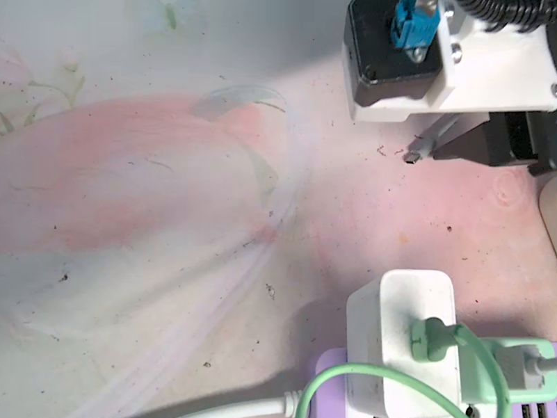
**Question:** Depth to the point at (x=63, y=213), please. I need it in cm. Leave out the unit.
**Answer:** 25.9

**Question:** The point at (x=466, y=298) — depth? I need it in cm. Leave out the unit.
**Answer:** 26.4

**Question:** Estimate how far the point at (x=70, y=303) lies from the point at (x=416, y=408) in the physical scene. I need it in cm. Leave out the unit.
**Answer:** 17.1

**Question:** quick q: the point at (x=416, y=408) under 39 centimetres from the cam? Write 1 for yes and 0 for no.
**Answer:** 1

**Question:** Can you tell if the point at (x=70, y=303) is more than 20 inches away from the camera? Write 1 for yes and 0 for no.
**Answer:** 0

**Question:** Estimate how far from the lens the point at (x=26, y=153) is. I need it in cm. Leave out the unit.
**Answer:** 26.7

